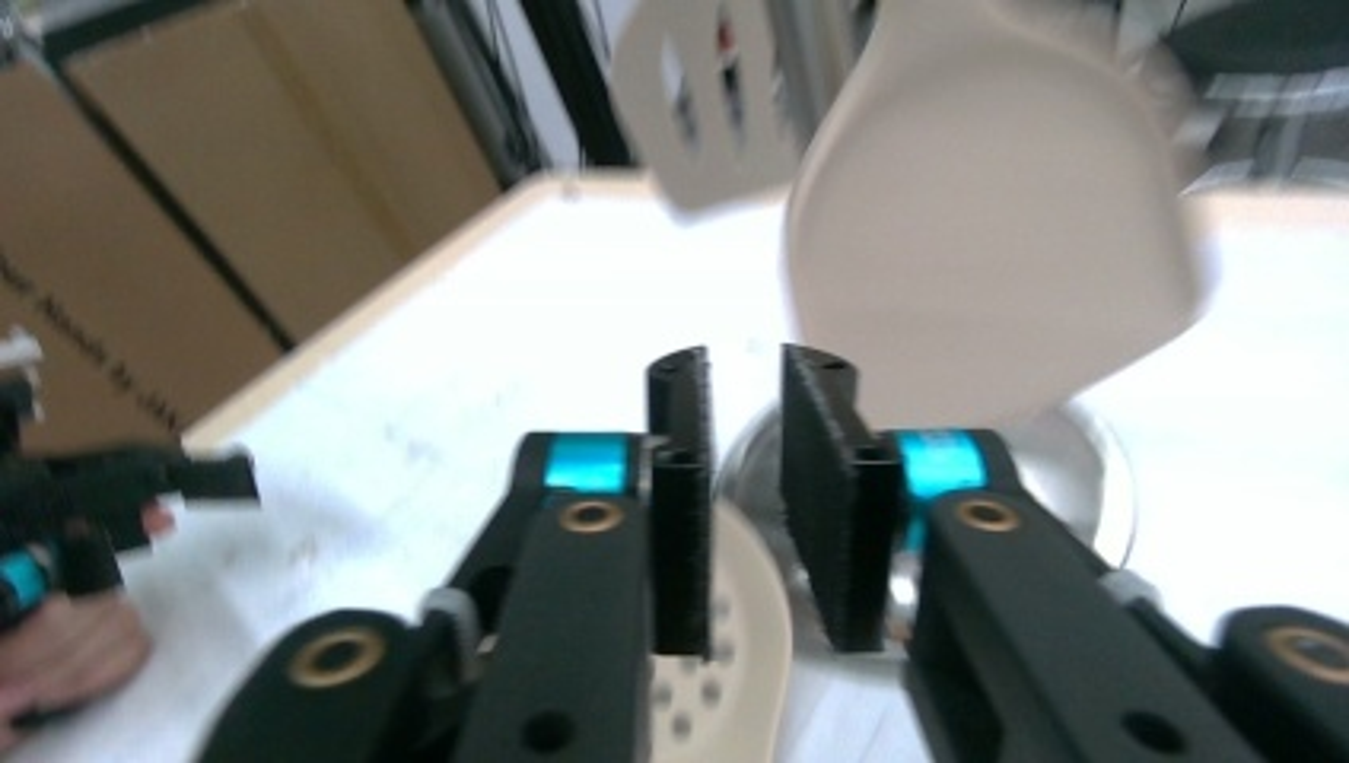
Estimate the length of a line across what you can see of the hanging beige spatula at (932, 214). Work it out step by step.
Real size ≈ 9.6 cm
Edge pixels: (787, 214), (1181, 214)
Size in the image = 1181 - 787 = 394 px
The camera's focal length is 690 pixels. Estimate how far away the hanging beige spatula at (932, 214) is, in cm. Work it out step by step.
Distance = focal length · real size / size in the image = 690 · 9.6 / 394 = 16.8 cm
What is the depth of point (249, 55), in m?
1.597
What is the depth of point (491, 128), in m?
2.027
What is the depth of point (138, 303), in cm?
156.9
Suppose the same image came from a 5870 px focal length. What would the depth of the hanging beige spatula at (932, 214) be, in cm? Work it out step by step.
Distance = focal length · real size / size in the image = 5870 · 9.6 / 394 = 143.0 cm
